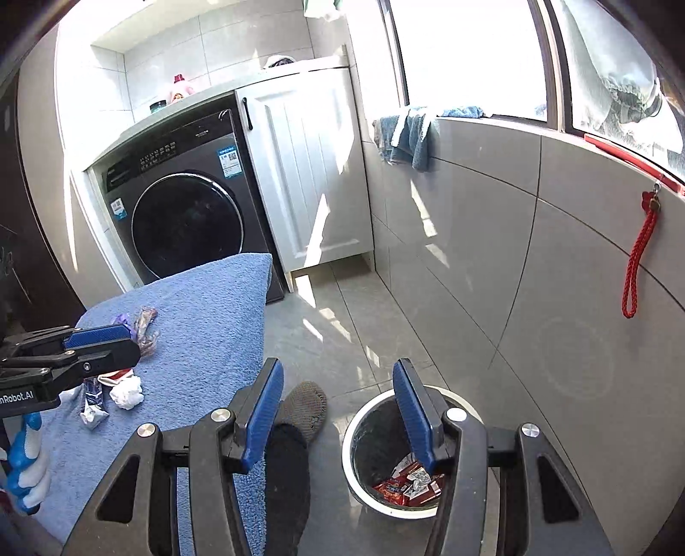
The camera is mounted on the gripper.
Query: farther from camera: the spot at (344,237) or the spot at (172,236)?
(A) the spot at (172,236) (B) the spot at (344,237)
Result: (B) the spot at (344,237)
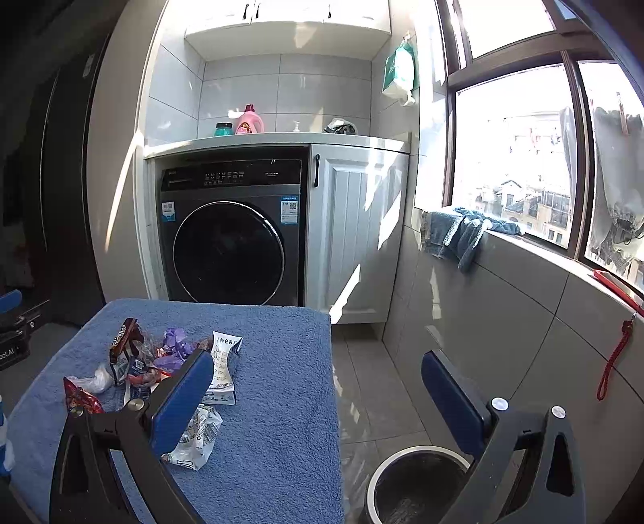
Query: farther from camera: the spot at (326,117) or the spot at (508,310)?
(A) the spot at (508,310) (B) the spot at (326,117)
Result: (B) the spot at (326,117)
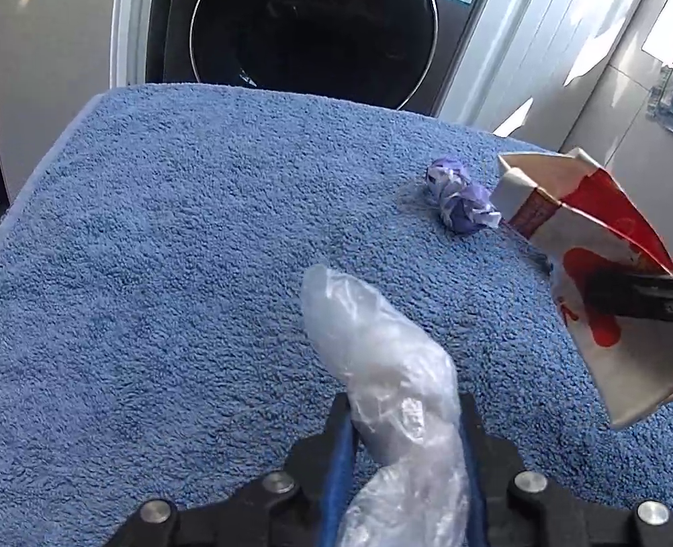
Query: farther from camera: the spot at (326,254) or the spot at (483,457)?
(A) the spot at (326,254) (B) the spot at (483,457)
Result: (A) the spot at (326,254)
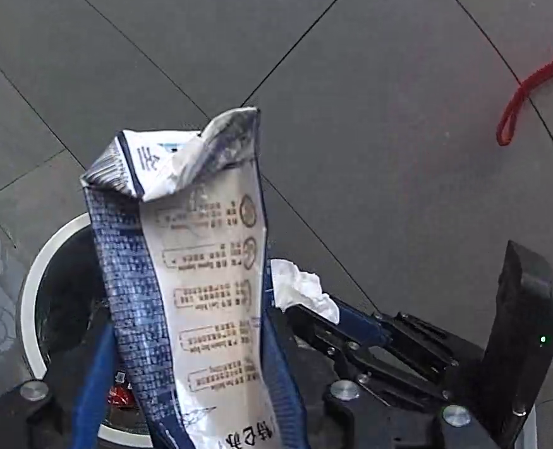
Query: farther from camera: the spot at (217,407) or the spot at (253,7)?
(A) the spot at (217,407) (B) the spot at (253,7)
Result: (B) the spot at (253,7)
